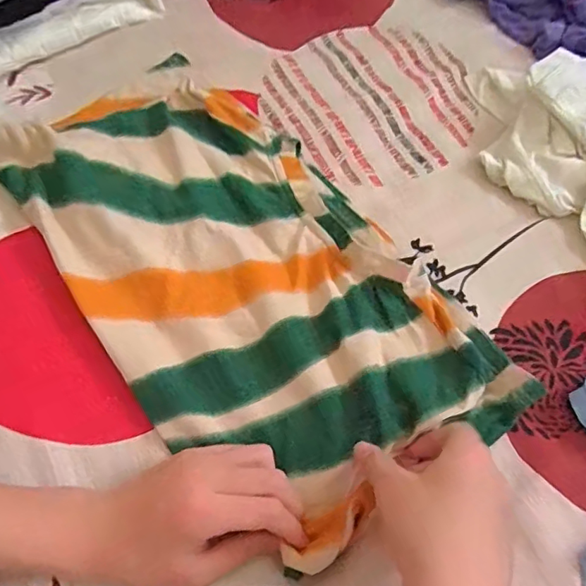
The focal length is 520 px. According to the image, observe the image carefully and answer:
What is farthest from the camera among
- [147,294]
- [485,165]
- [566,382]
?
[485,165]

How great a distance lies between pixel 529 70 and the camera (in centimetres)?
56.4

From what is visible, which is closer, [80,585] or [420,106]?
[80,585]

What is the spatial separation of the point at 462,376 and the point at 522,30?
478 mm

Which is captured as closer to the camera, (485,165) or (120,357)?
(120,357)

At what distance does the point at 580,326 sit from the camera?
416 mm

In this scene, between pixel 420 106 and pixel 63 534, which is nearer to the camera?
pixel 63 534

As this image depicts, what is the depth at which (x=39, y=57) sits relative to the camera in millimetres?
614

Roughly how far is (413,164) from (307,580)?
0.386 meters

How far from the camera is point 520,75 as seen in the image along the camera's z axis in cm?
56.7

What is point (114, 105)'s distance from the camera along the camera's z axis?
22.12 inches

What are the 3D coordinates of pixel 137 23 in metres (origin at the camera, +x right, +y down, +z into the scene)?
(-0.168, -0.290, 0.638)

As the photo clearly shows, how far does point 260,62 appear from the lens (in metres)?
0.597

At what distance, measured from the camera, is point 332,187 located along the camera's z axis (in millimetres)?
501

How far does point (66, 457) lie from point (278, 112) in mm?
383

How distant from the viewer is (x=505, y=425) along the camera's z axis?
356 mm

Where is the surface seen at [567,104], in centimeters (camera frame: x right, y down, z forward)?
(26.0, -17.5, 49.4)

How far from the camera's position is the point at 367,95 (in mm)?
572

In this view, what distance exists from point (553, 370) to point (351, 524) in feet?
0.678

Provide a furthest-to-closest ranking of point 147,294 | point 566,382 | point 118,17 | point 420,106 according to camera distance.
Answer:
point 118,17 > point 420,106 > point 147,294 > point 566,382

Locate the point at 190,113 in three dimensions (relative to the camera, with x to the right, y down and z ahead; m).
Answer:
(-0.097, -0.170, 0.543)

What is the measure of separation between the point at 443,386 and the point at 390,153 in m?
0.262

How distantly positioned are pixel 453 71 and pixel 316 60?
0.149m
